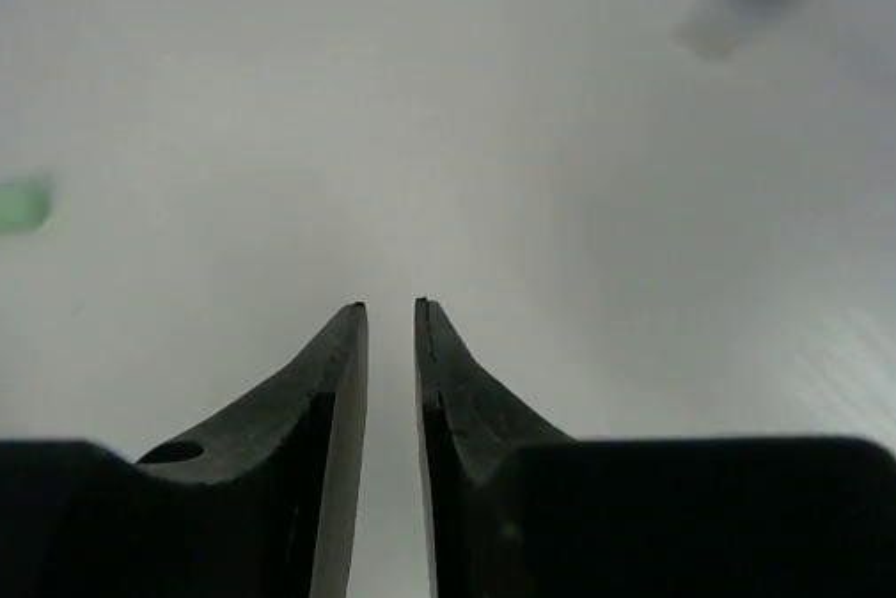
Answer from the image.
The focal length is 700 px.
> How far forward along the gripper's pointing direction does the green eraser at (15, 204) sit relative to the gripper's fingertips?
I'd say 0.150 metres.
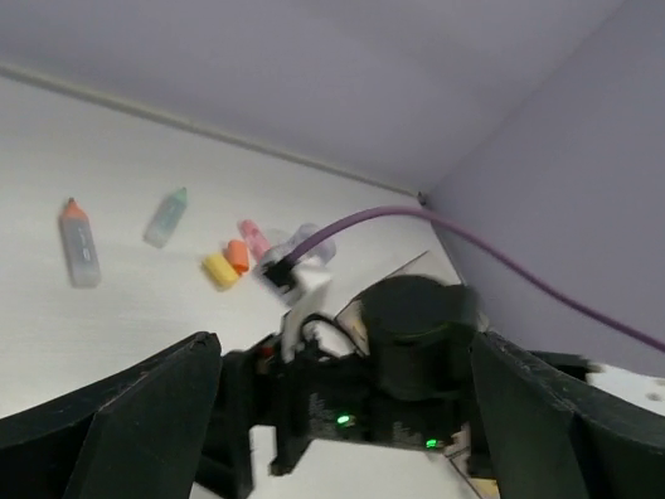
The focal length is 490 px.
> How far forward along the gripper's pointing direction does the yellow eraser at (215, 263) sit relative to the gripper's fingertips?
I'd say 0.290 metres.
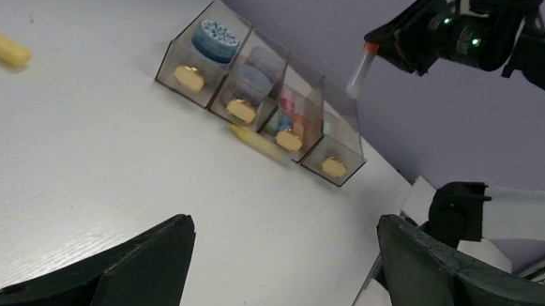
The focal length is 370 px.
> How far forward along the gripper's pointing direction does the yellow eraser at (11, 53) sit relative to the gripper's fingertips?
I'd say 0.244 metres.
